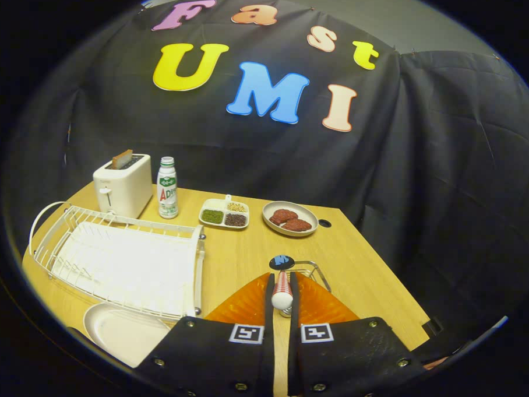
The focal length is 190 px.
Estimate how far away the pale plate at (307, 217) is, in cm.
68.9
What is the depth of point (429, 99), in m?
0.71
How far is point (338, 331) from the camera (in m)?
0.06
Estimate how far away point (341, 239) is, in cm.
62.5
